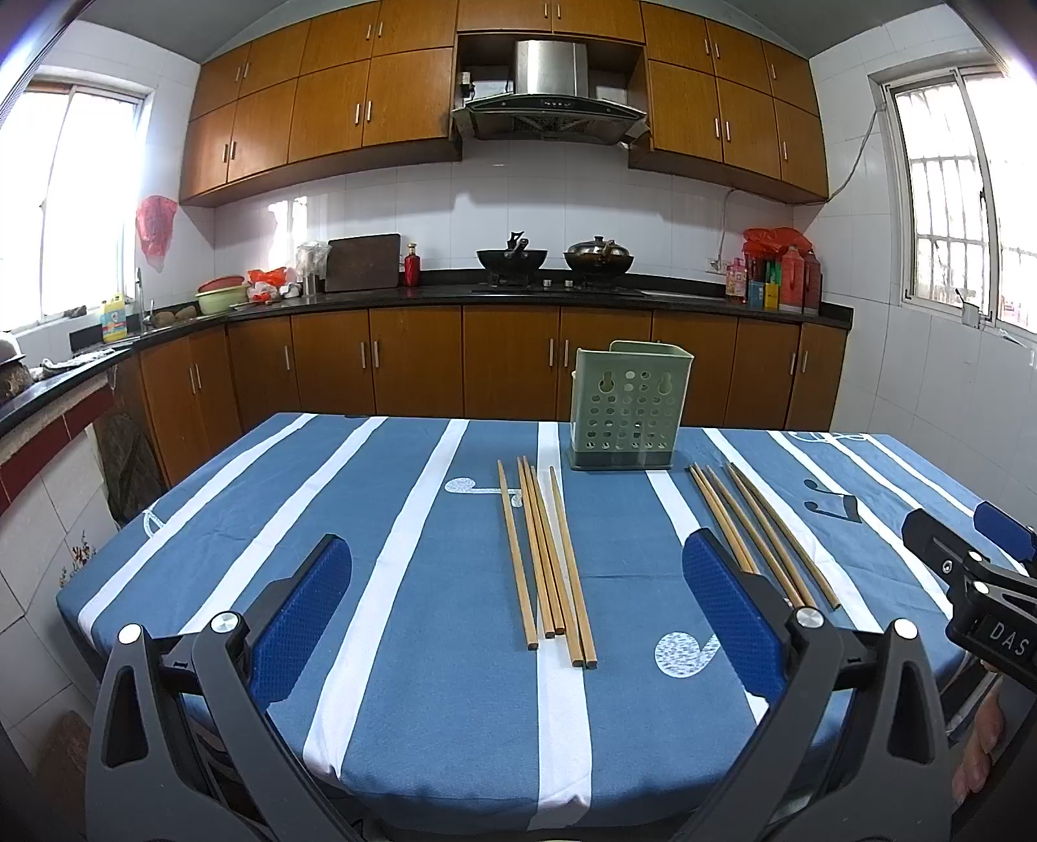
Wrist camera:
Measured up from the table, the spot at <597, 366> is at 13 centimetres.
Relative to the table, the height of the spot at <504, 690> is 0 centimetres.
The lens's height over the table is 22 centimetres.
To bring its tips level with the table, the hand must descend 14 centimetres.
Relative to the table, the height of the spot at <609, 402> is 8 centimetres.
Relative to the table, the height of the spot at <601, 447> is 3 centimetres.
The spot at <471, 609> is 0 centimetres above the table.
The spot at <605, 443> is 3 centimetres above the table.
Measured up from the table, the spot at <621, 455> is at 2 centimetres.
